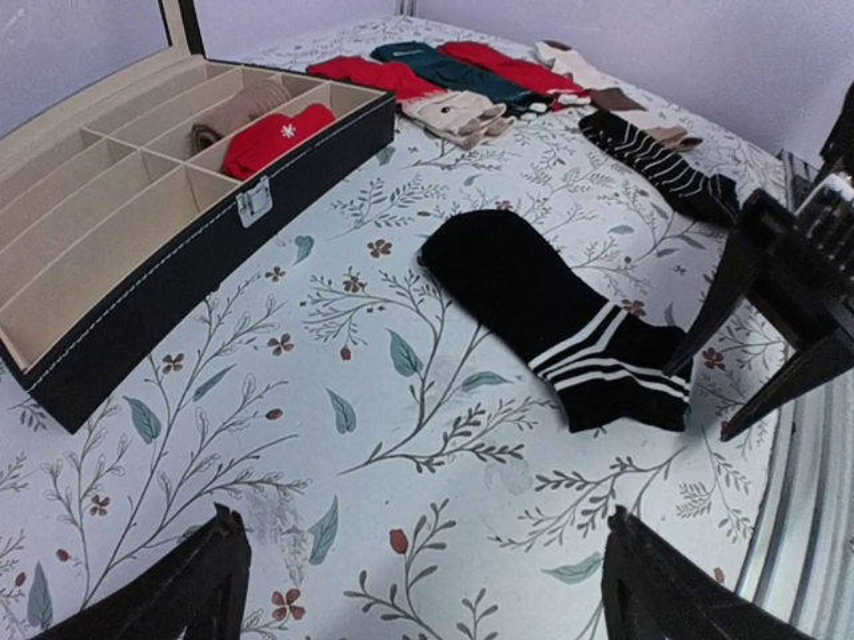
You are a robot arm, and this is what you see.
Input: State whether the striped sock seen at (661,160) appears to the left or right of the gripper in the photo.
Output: right
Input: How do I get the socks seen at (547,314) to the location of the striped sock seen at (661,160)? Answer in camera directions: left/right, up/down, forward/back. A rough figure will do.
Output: right: 168 millimetres; up: 154 millimetres; forward: 144 millimetres
